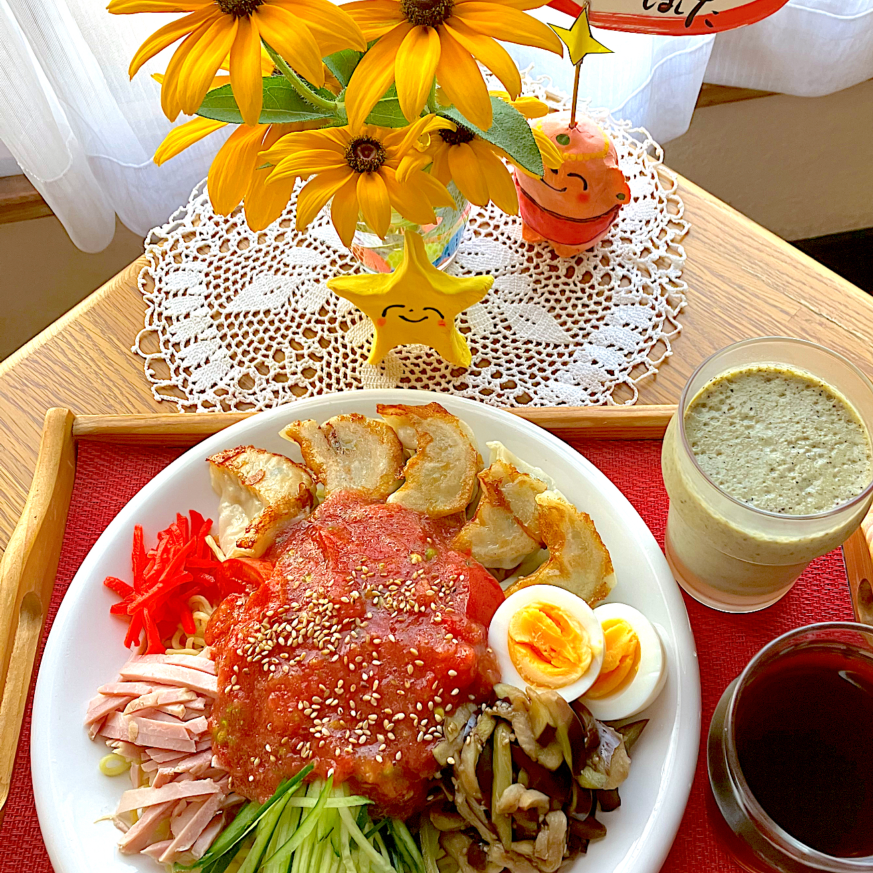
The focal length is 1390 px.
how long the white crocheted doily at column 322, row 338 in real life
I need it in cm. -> ~25.7 cm
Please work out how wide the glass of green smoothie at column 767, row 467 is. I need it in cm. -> ~8.1 cm
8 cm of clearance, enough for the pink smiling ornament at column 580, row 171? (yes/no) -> yes
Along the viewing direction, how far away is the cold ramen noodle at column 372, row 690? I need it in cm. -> ~51.8 cm
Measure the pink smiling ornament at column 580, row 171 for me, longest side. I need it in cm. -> ~11.2 cm
